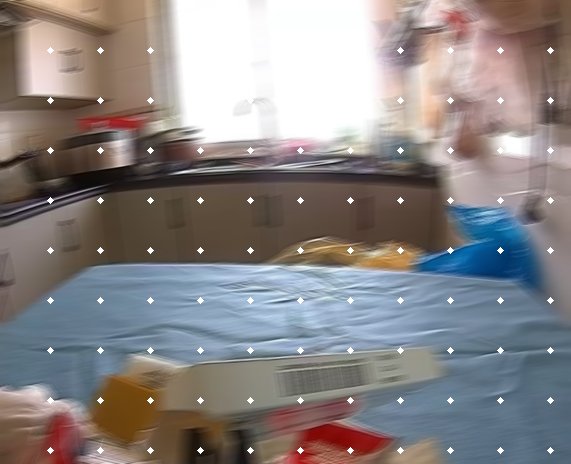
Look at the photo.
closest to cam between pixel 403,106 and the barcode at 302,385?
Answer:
The barcode at 302,385.
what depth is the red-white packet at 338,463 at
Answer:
17.8 centimetres.
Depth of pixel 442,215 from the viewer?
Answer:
153.6 centimetres.
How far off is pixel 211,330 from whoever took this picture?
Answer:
38.8 centimetres.
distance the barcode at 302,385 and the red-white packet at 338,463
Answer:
11.5 centimetres.
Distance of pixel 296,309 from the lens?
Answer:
43.9 centimetres.
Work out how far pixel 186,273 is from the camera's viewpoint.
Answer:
56.7 centimetres.
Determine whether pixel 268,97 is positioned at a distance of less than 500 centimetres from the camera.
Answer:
Yep.
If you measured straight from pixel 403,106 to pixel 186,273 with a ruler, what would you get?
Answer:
164.2 centimetres.
